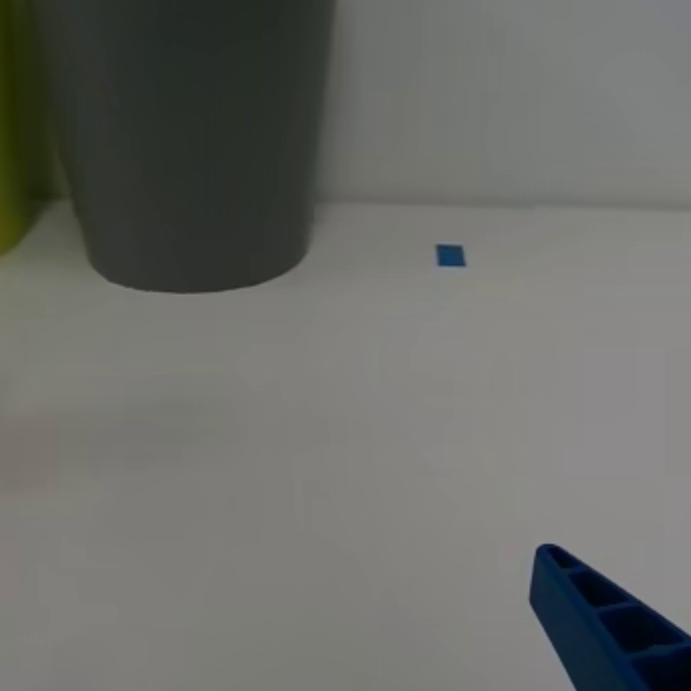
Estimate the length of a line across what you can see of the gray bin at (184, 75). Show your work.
Physical span ≈ 16.8 cm
Edges: (44, 87), (326, 79)
Apparent span = sqrt((326 - 44)^2 + (87 - 79)^2) = 282 px
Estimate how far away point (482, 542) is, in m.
0.295
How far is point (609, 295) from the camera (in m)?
0.479
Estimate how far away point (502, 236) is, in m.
0.567
